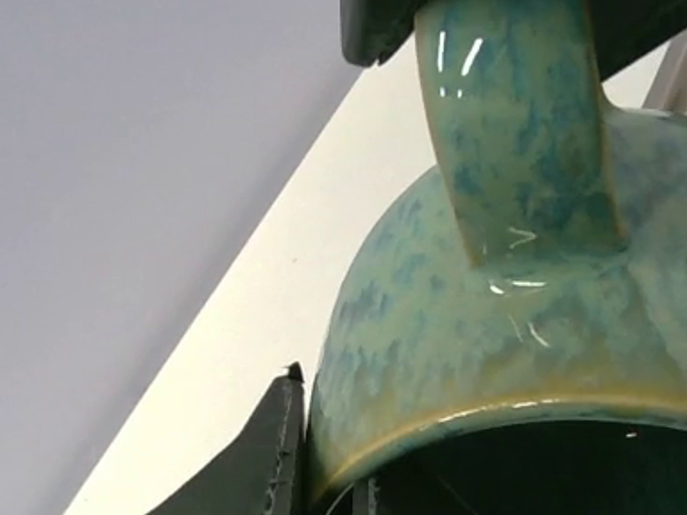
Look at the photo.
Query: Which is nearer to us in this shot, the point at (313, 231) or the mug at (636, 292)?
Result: I'd say the mug at (636, 292).
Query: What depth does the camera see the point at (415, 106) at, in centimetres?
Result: About 55 cm.
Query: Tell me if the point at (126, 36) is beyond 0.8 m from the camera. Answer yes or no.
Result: No
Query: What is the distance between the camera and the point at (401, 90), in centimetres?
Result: Depth: 58 cm.
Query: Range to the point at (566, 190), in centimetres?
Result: The point at (566, 190) sits about 8 cm away.
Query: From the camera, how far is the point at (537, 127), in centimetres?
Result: The depth is 8 cm.
